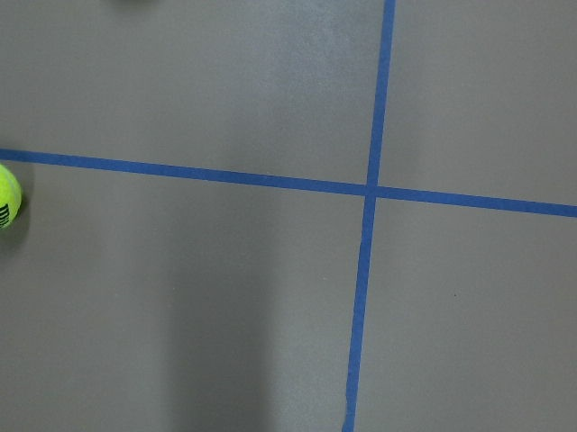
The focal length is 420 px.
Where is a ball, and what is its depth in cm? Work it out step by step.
Location: (11, 193)
Edge pixels: (10, 173), (10, 223)
Apparent size = 223 - 173 = 50 px
Physical size: about 4.3 cm
Distance = focal length * physical size / apparent size = 420 * 4.3 / 50 = 36.1 cm
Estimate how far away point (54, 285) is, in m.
0.375
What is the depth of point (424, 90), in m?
0.374
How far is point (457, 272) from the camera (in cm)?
36.7
